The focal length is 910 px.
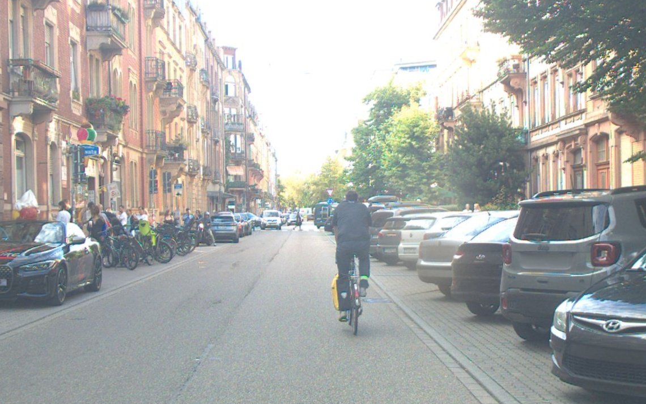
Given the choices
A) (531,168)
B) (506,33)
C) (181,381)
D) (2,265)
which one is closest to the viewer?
(181,381)

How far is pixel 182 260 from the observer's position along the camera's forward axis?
99.9ft

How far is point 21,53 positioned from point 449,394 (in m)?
21.9

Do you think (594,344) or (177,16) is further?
(177,16)

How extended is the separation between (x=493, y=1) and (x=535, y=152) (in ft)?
105

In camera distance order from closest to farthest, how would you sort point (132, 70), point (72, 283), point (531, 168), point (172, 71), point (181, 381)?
point (181, 381) < point (72, 283) < point (132, 70) < point (531, 168) < point (172, 71)

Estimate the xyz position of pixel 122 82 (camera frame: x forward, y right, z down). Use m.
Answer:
(41.37, -9.05, -5.13)

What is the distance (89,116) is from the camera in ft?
114

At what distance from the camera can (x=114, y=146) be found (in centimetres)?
3687

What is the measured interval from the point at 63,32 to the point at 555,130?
2332cm

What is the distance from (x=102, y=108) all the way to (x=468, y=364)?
89.6 feet

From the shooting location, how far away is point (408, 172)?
73.2m

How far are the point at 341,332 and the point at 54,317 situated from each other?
4619mm

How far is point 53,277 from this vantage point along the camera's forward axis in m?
15.0

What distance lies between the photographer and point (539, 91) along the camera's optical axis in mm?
45930

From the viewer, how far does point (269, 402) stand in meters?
7.57

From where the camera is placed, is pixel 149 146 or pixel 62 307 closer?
pixel 62 307

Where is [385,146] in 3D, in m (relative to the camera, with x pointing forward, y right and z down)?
(73.37, 4.99, -4.28)

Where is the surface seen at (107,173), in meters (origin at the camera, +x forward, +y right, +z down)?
(37.93, -8.92, -1.10)

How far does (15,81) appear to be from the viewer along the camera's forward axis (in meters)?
25.8

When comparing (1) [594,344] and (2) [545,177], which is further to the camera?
(2) [545,177]

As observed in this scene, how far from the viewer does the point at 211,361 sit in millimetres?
9724

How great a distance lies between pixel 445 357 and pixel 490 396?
2.21 m
